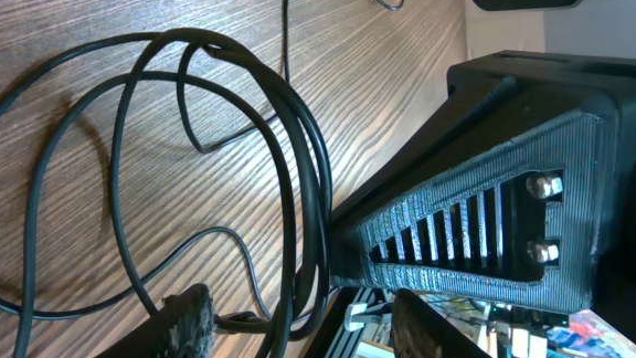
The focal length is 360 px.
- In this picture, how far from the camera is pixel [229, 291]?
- about 25.1 cm
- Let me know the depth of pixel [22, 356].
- about 14.7 cm
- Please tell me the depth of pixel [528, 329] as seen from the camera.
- about 145.6 cm
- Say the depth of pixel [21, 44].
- about 14.0 cm
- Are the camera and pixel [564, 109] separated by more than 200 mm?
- no
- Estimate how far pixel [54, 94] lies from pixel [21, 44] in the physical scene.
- about 2.2 cm
